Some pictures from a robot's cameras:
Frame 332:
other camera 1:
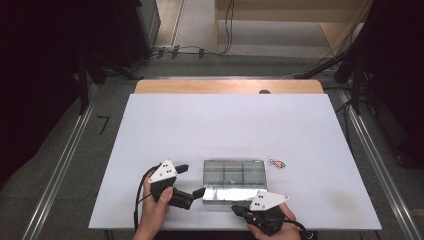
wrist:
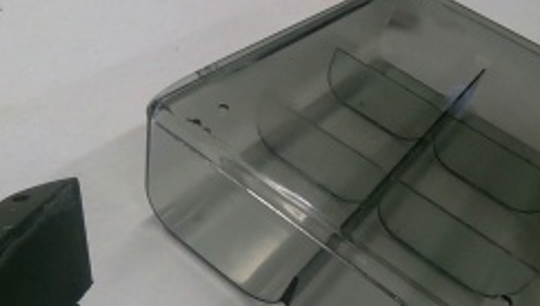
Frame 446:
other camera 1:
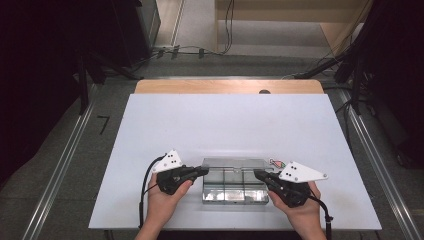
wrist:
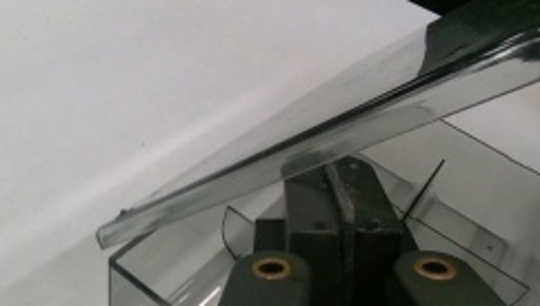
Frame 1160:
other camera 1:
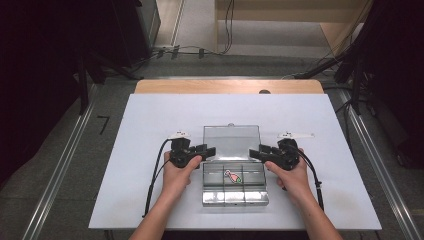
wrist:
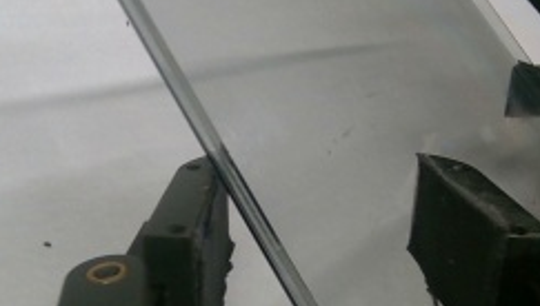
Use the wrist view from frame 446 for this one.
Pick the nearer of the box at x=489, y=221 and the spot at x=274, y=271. spot at x=274, y=271
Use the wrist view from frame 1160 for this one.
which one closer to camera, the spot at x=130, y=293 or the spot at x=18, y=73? spot at x=130, y=293
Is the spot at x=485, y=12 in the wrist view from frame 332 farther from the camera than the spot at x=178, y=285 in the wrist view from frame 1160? yes
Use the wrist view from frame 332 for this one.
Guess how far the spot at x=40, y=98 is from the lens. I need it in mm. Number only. 201
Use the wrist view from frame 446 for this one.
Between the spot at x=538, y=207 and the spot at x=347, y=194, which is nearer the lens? spot at x=347, y=194
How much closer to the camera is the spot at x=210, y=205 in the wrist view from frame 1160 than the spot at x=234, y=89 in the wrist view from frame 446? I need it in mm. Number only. 227
